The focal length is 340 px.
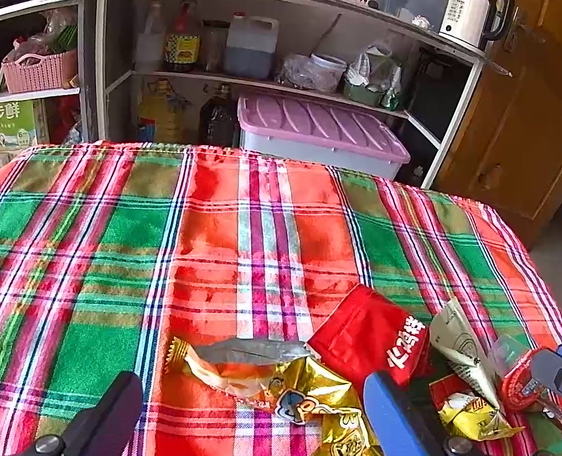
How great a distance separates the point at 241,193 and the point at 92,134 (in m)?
0.760

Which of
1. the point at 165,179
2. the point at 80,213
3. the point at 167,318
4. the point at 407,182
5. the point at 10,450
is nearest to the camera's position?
the point at 10,450

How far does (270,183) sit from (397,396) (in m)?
0.221

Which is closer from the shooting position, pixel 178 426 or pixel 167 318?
pixel 178 426

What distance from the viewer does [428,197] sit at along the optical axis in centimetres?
34.2

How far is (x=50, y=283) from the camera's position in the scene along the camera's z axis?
167mm

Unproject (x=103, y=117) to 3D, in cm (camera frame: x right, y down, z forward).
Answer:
(-46.7, -31.8, 79.8)

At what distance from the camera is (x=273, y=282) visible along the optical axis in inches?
8.04

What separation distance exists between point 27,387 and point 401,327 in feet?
0.638

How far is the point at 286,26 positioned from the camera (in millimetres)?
1069

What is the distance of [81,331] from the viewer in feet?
0.493

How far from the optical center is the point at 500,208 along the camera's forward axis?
1243mm

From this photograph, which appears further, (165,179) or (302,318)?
(165,179)

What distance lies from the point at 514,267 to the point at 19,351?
0.427 m

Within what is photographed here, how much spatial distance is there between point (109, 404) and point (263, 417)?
84 millimetres

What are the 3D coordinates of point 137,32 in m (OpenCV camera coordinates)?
(-0.434, -0.653, 0.891)

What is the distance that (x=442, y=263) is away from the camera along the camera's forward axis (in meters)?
0.271

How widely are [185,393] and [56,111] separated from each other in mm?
1068

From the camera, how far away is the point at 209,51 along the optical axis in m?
1.000

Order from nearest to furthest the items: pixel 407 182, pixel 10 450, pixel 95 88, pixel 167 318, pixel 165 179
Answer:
1. pixel 10 450
2. pixel 167 318
3. pixel 165 179
4. pixel 95 88
5. pixel 407 182

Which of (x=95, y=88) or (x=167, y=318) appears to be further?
(x=95, y=88)

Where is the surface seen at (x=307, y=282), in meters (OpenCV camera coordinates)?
(0.017, 0.034, 0.214)

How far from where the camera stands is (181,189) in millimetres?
261
